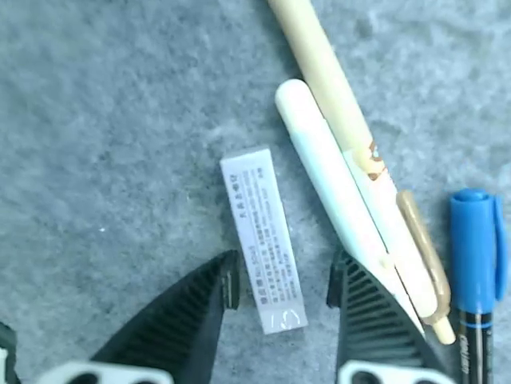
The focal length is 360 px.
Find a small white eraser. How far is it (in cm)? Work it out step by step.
Location: (263, 241)
Edges: (243, 152), (284, 330)
Apparent span = sqrt((284 - 243)^2 + (330 - 152)^2) = 183 px
Real span: about 6.6 cm
Depth = focal length * real span / apparent span = 360 * 6.6 / 183 = 13.0 cm
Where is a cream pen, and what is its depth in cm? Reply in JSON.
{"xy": [335, 105], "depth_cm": 11.1}
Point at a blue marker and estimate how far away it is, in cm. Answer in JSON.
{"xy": [477, 256], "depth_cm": 11.6}
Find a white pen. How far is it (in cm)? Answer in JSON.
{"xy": [327, 184], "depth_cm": 11.5}
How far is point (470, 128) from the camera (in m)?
0.115
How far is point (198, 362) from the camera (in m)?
0.088
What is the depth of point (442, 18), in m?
0.109
